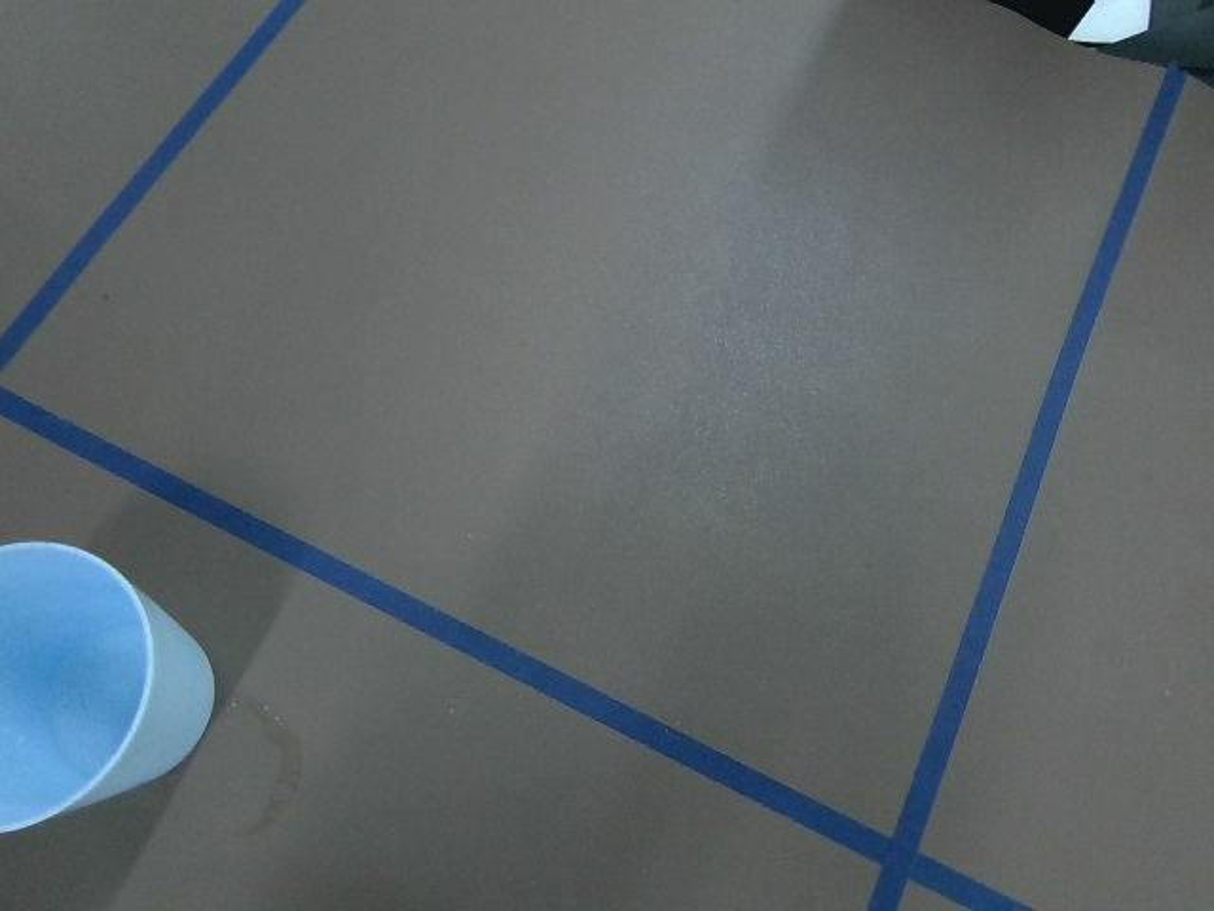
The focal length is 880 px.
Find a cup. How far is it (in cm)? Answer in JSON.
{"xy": [107, 687], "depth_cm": 31.2}
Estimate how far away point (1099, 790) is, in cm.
33.3
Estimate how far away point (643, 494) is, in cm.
35.5
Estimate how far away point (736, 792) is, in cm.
32.2
